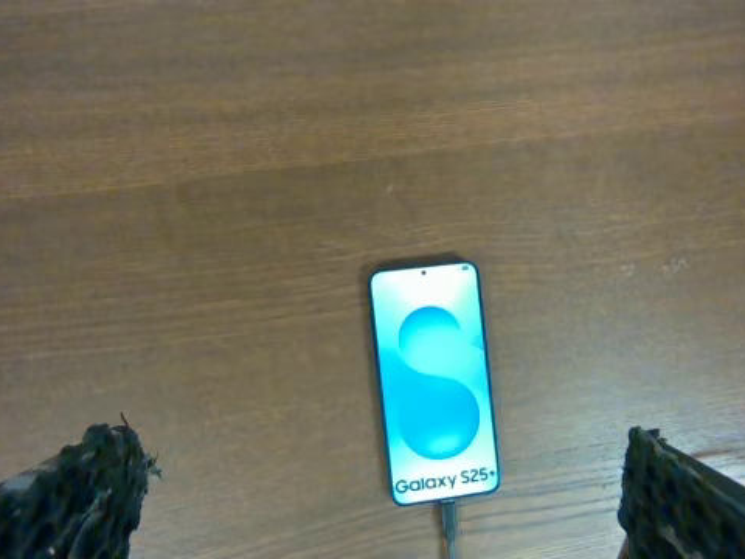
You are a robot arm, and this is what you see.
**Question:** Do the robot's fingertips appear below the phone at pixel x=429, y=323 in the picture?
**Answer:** Yes.

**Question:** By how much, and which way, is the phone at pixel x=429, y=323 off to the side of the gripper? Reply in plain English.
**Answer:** About 24 mm to the right.

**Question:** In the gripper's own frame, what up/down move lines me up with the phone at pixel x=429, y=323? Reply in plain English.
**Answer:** Move the gripper 103 mm down.

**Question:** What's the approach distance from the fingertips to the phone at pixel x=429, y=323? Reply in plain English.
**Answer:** That'd be 221 mm.

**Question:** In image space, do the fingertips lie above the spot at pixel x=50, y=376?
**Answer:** No.

